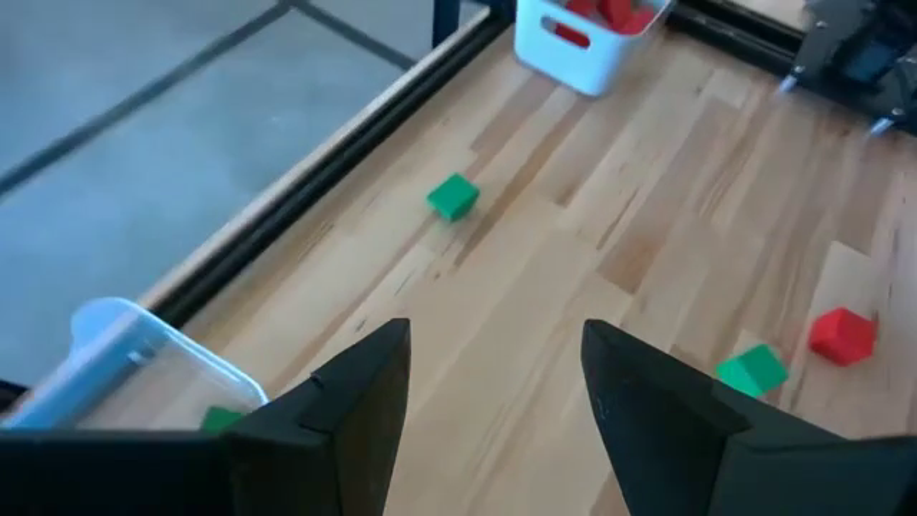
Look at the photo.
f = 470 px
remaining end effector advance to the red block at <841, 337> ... 22 centimeters.
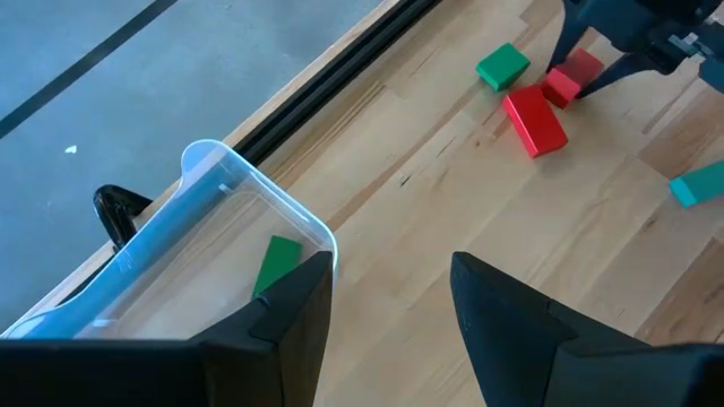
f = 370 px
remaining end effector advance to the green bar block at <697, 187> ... 18 centimeters.
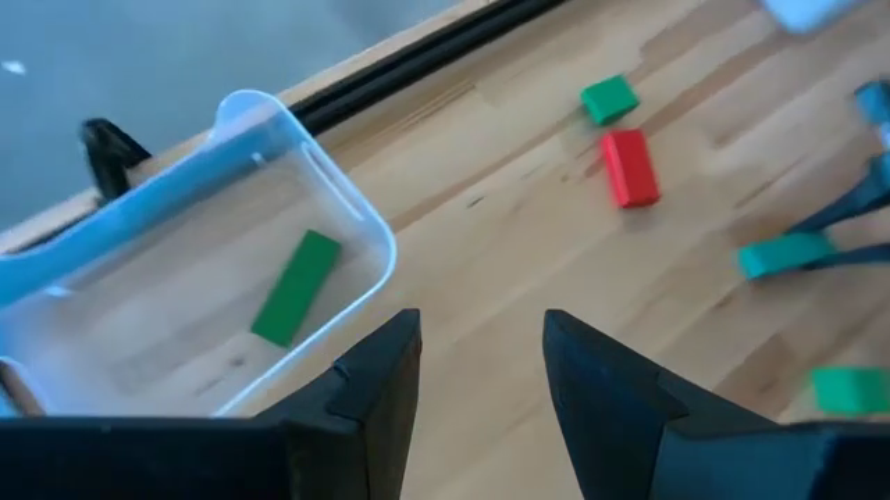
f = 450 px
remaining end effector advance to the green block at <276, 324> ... 16 centimeters.
